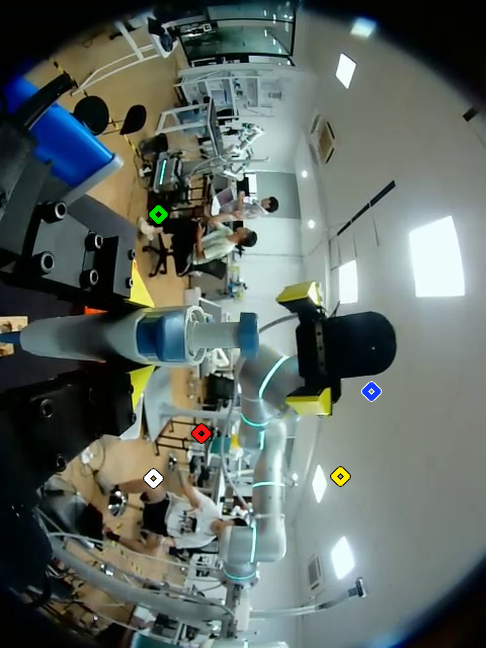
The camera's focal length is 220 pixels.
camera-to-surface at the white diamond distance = 7.4 feet.
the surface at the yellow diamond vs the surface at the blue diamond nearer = The surface at the blue diamond.
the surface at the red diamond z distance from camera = 14.4 feet.
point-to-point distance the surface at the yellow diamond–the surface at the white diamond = 9.0 feet.
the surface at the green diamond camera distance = 7.6 feet.
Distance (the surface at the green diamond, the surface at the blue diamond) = 11.3 feet.
